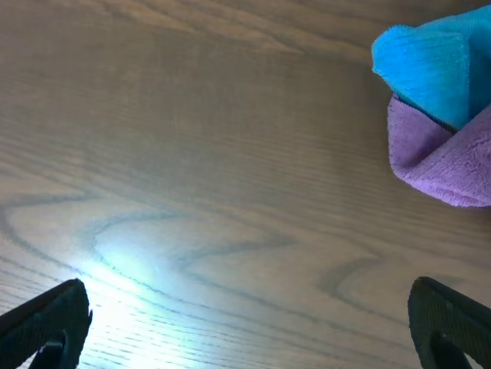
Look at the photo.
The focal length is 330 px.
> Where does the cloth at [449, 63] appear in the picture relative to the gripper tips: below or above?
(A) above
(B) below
(A) above
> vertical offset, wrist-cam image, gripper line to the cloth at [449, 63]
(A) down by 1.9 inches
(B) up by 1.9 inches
(B) up by 1.9 inches
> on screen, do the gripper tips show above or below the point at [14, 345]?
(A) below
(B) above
(B) above
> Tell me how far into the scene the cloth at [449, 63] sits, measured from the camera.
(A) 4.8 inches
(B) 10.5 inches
(B) 10.5 inches
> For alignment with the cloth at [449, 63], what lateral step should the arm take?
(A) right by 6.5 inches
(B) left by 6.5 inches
(A) right by 6.5 inches
